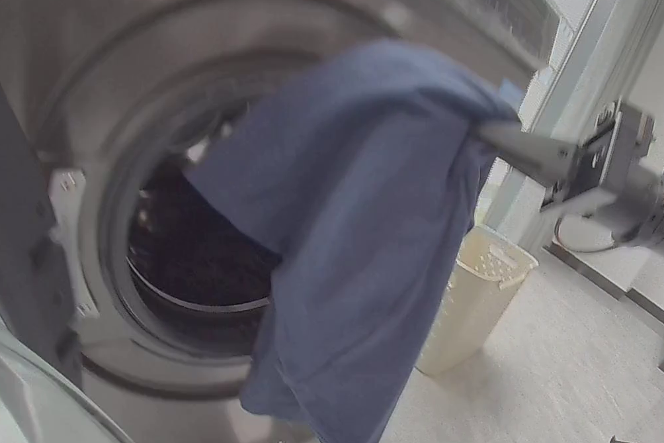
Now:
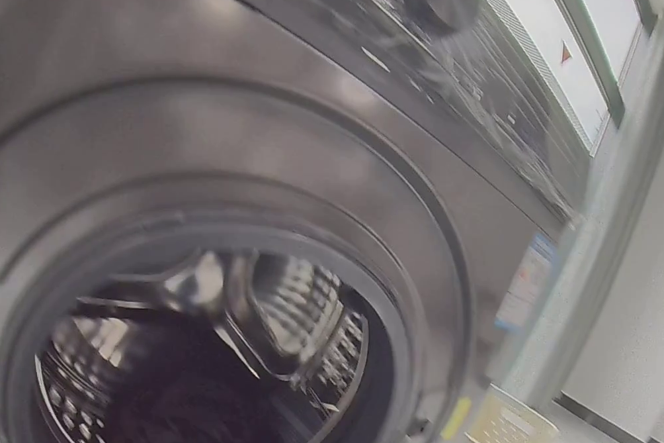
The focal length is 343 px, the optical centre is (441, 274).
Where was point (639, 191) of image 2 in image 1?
[640, 47]
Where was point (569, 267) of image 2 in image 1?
[562, 118]
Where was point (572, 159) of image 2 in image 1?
[537, 17]
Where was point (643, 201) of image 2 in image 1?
[644, 58]
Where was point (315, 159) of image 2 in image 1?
[320, 36]
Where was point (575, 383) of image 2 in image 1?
[564, 233]
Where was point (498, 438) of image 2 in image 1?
[486, 273]
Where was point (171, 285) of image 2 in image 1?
[194, 154]
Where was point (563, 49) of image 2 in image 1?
out of view
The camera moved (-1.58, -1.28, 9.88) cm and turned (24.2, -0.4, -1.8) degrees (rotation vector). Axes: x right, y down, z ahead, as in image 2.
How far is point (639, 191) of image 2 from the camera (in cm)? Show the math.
Match in image 1: (640, 47)
Lens distortion: too large to triangulate
Estimated depth: about 212.8 cm
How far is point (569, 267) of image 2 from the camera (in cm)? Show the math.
Match in image 1: (562, 118)
Lens distortion: too large to triangulate
Estimated depth: about 187.9 cm
